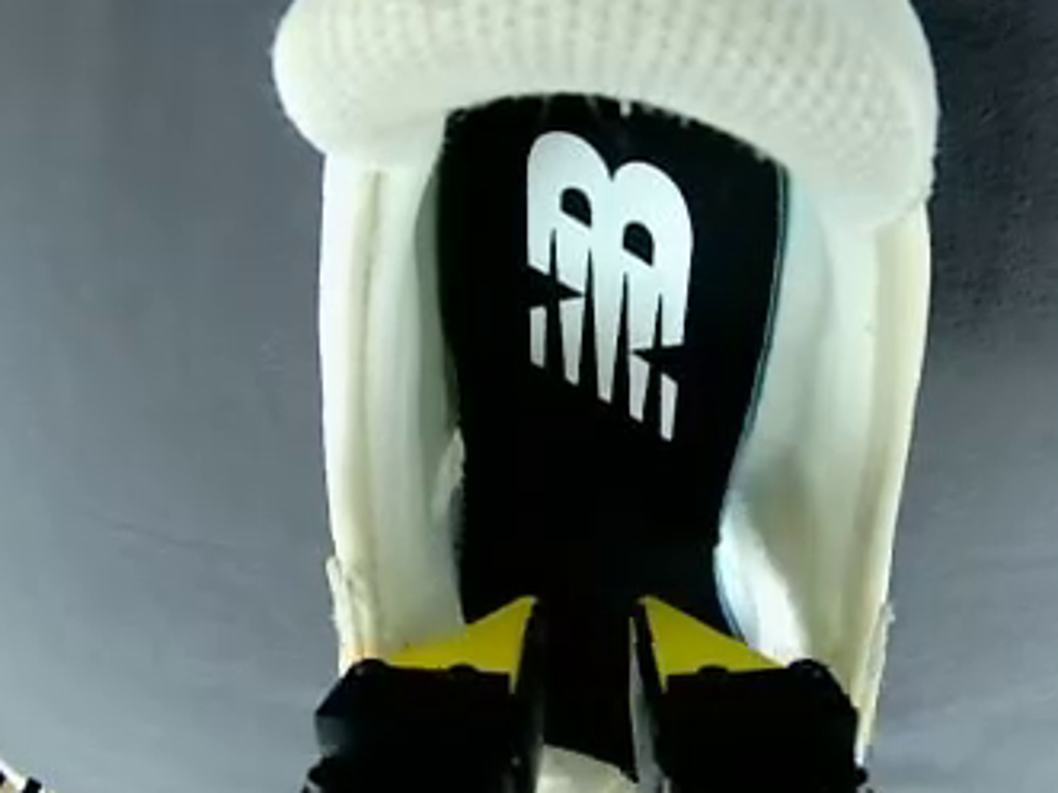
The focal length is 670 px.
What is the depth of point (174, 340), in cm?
16.9
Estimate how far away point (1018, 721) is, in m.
0.235
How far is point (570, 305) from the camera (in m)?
0.121
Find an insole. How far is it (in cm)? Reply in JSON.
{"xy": [612, 238], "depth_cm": 11.2}
